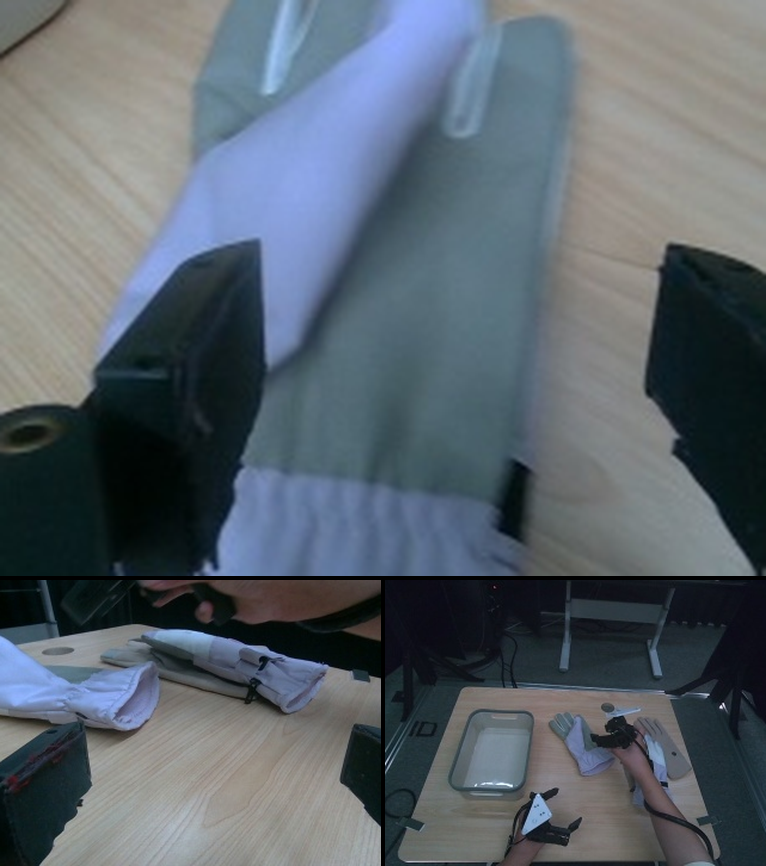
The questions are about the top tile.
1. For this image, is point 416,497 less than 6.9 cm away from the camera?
nope
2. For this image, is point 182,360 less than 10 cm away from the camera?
yep
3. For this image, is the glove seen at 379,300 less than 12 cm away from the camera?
nope
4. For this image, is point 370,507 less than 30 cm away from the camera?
yep
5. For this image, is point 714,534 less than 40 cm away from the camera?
yep
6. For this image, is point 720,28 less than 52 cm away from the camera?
yep
